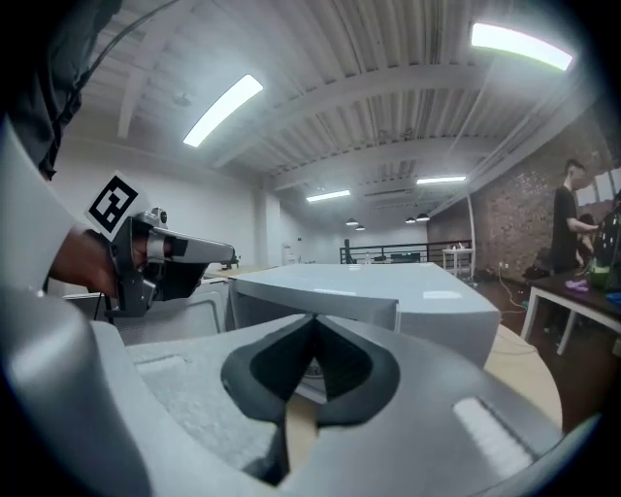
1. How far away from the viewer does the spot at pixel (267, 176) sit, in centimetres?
332.3 cm
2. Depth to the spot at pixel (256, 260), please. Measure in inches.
131.3 in
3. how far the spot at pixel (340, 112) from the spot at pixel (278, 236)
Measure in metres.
2.865 m
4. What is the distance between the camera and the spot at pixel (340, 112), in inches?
64.5 in
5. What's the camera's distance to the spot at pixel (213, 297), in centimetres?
25.7 cm
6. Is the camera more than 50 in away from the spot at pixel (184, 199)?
yes
